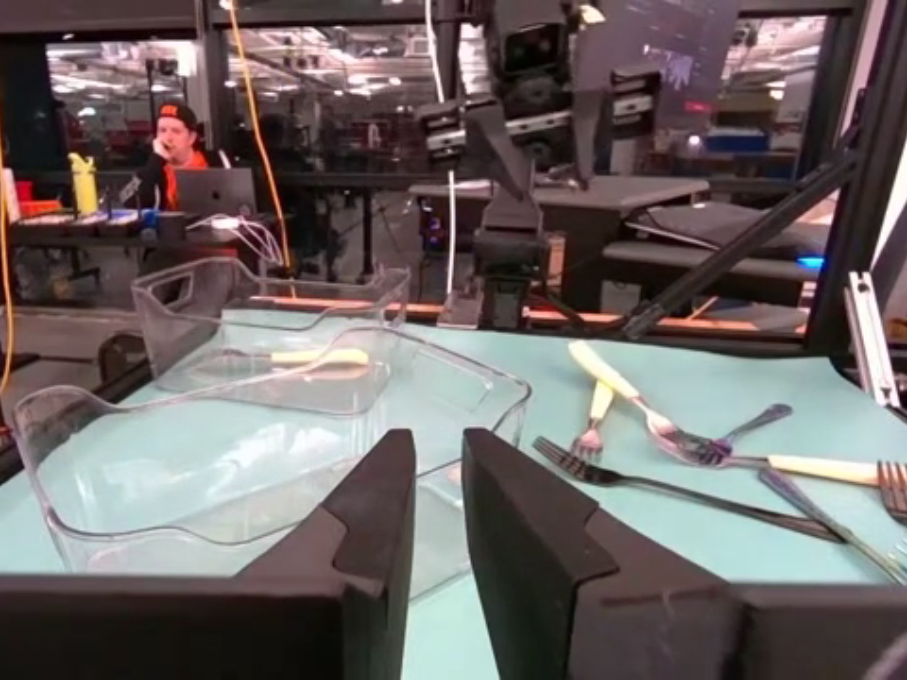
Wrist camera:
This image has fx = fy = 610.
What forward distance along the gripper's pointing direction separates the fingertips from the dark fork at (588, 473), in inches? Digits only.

12.0

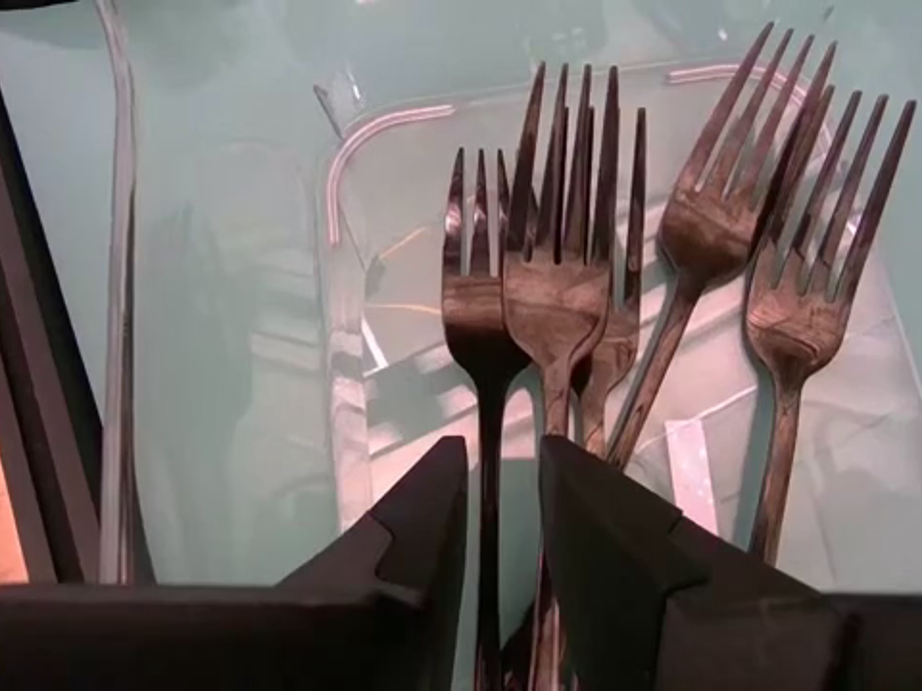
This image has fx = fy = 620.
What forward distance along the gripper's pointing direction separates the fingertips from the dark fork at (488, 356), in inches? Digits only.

1.7

